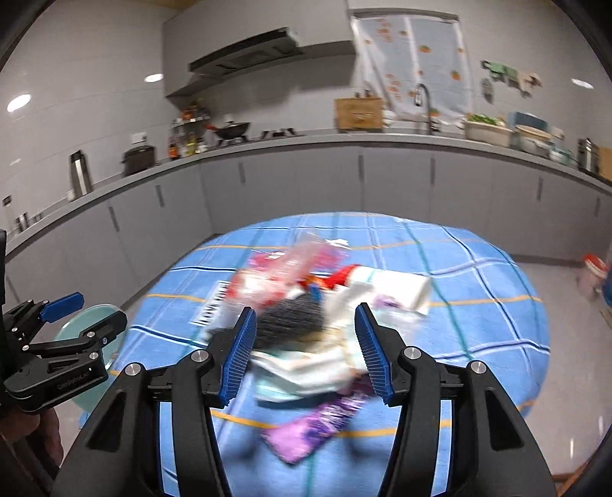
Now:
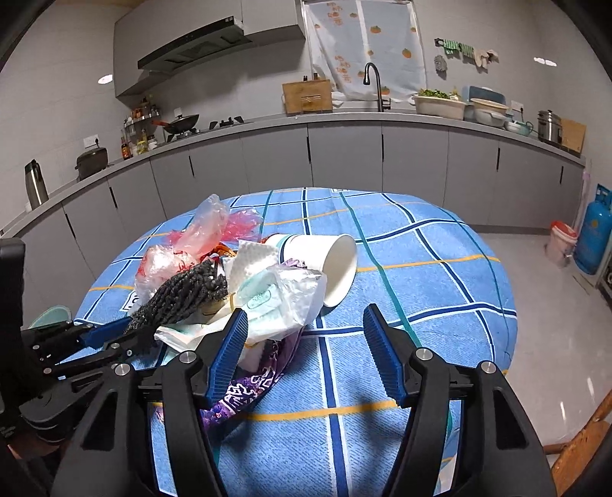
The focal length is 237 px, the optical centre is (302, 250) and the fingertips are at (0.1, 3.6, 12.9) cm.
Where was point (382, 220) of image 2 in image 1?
[446, 256]
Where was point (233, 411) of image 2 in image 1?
[332, 430]
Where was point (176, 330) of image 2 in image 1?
[271, 355]
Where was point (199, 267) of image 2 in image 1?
[301, 297]
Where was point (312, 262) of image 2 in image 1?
[399, 298]
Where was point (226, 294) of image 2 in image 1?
[326, 325]
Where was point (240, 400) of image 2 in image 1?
[338, 420]
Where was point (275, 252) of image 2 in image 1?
[373, 289]
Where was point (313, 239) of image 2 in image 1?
[397, 276]
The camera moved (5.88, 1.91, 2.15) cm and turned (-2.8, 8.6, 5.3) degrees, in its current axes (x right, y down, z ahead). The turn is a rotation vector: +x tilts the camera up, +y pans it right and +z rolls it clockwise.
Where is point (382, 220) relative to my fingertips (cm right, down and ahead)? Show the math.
Match in image 1: (446, 256)
Lens distortion: too large to triangulate
Depth by eye ≈ 35.1 cm
Right of the camera ≈ 12.4 cm
Down from the camera ≈ -4.7 cm
Offset = (right, down, depth) - fingertips = (12.4, -4.7, 35.1) - (0.1, 3.6, 12.9) = (12.3, -8.3, 22.2) cm
Would the fingertips close on that exact spot? no
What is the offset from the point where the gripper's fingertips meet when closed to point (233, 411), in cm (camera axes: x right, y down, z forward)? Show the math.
Match in image 1: (332, 430)
Lens distortion: too large to triangulate
Depth by eye ≈ 12.4 cm
Right of the camera ≈ -4.6 cm
Down from the camera ≈ 10.6 cm
Offset = (right, down, depth) - fingertips = (-4.6, 10.6, 12.4) - (0.1, 3.6, 12.9) = (-4.7, 7.0, -0.5) cm
Would the fingertips close on that exact spot? no
